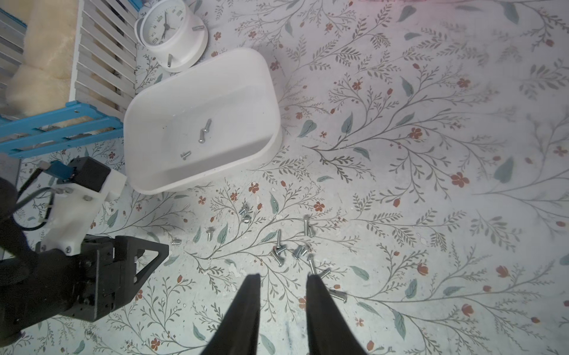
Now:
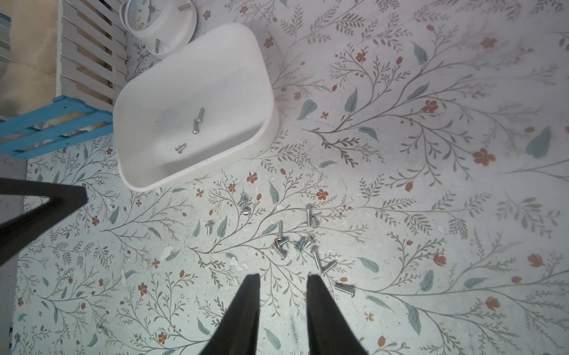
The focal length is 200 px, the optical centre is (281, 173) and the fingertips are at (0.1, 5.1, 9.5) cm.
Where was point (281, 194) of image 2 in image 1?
[281, 204]
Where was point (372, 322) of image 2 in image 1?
[361, 327]
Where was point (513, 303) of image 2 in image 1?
[484, 309]
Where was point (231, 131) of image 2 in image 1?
[236, 143]
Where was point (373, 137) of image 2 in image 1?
[366, 157]
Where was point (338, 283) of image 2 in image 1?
[331, 290]
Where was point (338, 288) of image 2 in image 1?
[332, 295]
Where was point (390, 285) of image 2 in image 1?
[379, 292]
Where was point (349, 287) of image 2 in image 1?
[342, 294]
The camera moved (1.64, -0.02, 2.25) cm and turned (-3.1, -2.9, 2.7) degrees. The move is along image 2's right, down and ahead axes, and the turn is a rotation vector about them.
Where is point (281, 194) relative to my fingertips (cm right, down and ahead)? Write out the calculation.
In image 1: (281, 204)
Lens distortion: small
Corrected for the turn = (281, 204) rotated by (3.1, 2.9, -2.7) degrees = (292, 193)
Parallax in x = 292 - 281 = 11 px
Pixels from centre = 292 - 281 = 11 px
Depth = (focal length * move right - pixels from centre * move ahead) / parallax = (200 * 1.64 - 11 * 2.25) / 11 = (328 - 24.75) / 11 = 303.25 / 11 = 27.6 cm
Right of the camera ~ -0.1 cm
Down from the camera ~ 2.7 cm
From the fingertips = (right, down, depth) - fingertips = (-0.1, 2.7, 27.6) - (0.1, 5.1, 9.5) = (-0.2, -2.4, 18.1) cm
If I closed now, would that point be between the fingertips? no
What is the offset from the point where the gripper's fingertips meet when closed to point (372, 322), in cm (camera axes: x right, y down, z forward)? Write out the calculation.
In image 1: (361, 327)
Lens distortion: small, but non-square pixels can throw off triangulation
Estimated depth ~ 23.4 cm
Right of the camera ~ 10.6 cm
Down from the camera ~ 16.3 cm
From the fingertips = (right, down, depth) - fingertips = (10.6, 16.3, 23.4) - (0.1, 5.1, 9.5) = (10.5, 11.2, 13.9) cm
If I closed now, would that point be between the fingertips? no
